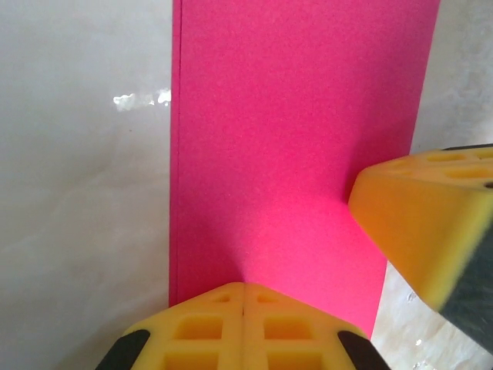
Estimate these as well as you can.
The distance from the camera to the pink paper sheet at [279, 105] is 8.1 centimeters.
